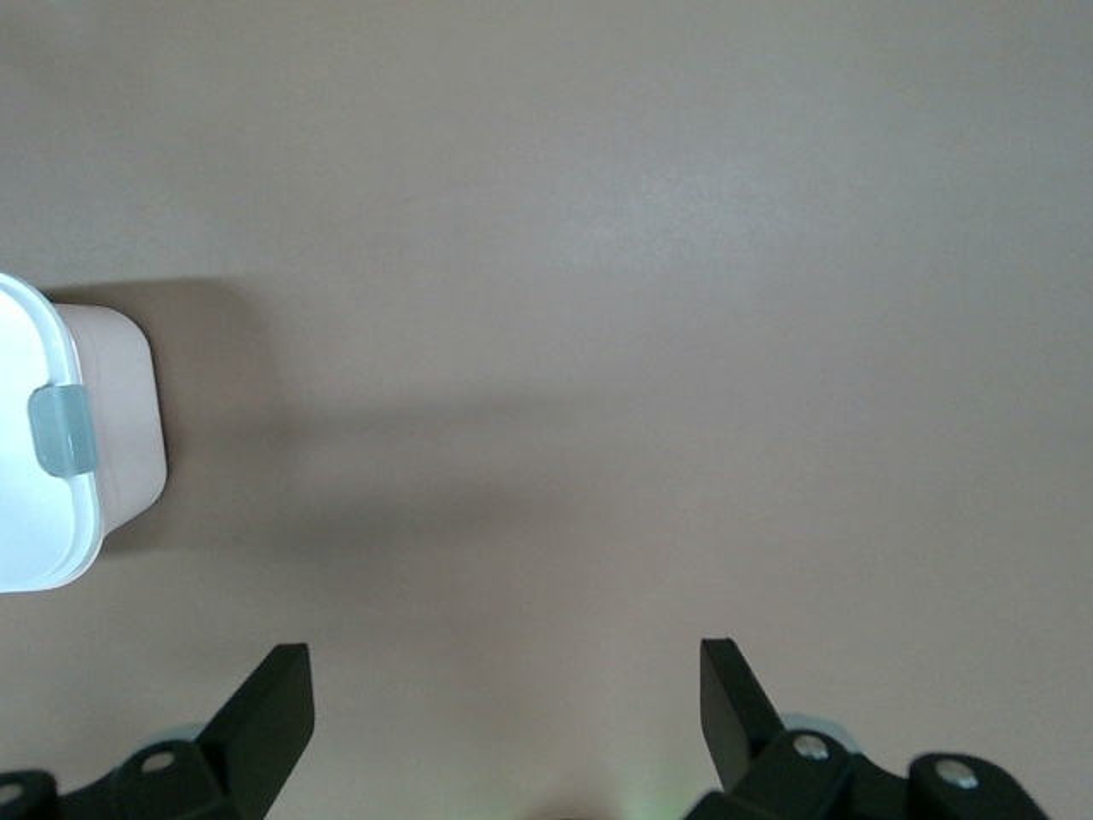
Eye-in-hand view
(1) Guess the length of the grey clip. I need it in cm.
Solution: 6.8 cm
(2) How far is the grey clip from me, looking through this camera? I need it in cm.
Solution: 46.3 cm
